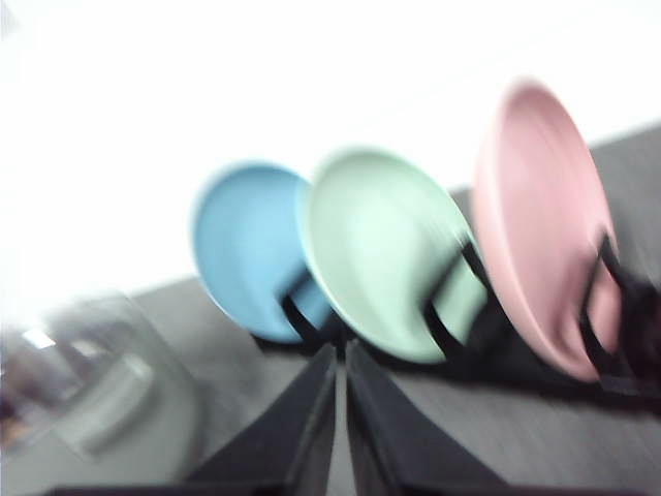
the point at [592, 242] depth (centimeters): 39.4
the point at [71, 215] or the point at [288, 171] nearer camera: point at [288, 171]
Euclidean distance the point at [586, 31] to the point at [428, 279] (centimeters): 43.0
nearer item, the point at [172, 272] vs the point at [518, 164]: point at [518, 164]
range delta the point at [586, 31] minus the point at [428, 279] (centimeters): 17.1
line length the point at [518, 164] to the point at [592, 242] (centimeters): 10.5
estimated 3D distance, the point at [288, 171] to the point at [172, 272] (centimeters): 43.2
